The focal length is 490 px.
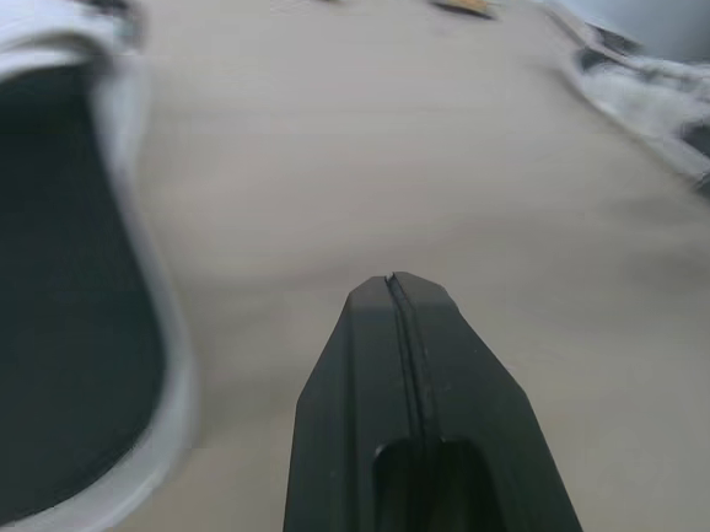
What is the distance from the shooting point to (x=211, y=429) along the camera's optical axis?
0.459 ft

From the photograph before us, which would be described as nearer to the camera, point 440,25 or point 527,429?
point 527,429

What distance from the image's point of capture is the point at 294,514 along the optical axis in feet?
0.178

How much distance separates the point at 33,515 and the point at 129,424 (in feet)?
0.078

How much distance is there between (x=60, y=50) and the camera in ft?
0.522

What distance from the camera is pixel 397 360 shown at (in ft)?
0.214

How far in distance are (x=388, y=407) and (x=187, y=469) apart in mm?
92

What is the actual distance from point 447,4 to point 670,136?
0.946ft

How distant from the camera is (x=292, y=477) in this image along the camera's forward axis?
2.29 inches

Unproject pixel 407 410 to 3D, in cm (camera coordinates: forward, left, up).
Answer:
(5.9, -0.6, -1.8)

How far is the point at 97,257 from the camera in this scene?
0.137m

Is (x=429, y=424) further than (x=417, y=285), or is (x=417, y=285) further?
(x=417, y=285)

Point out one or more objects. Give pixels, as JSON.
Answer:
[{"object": "sandal", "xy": [42, 295]}]

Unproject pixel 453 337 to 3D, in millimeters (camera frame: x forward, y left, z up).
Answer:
(70, -14, -10)

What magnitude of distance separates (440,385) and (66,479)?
8.7 cm

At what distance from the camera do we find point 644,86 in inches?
17.25

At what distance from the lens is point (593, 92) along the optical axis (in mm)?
463
